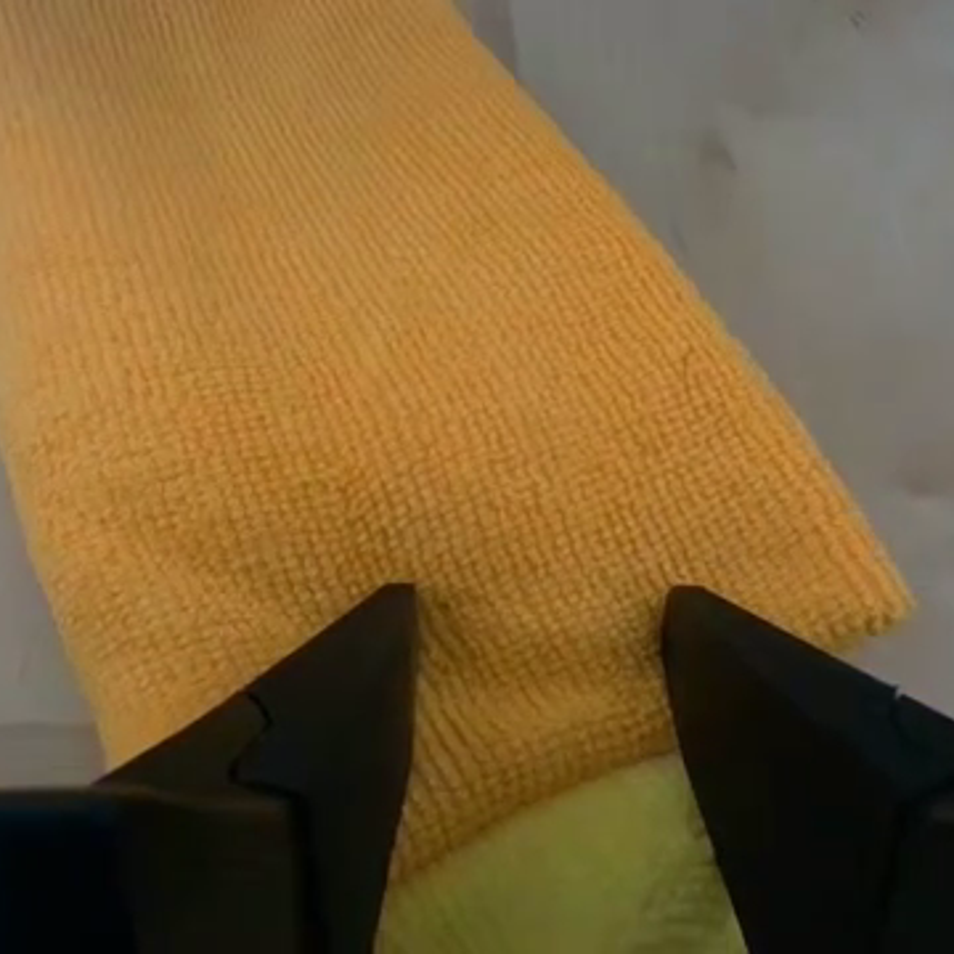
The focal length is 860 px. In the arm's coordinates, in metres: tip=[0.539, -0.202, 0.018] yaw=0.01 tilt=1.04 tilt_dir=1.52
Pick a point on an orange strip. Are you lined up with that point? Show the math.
Orange strip: pixel (526, 573)
Going straight down, the gripper lands at: (557, 634)
Error right in the picture ≈ -0.005 m
Error up in the picture ≈ 0.007 m
Picture right, in the arm's axes = (cos(yaw), sin(yaw)) = (cos(0.01), sin(0.01)) = (1.000, 0.010)
Picture up, in the arm's axes = (-sin(yaw), cos(yaw)) = (-0.010, 1.000)
Move = error right × picture right + error up × picture up = -0.005 × (1.000, 0.010) + 0.007 × (-0.010, 1.000) = (-0.005, 0.007) m
Target = tip + move = (0.539, -0.202) + (-0.005, 0.007) = (0.534, -0.195) m
Distance to move = √((-0.005)² + 0.007²) = 0.009 m
Lined up (within 0.02 m)? 0.009 < 0.02, so yes
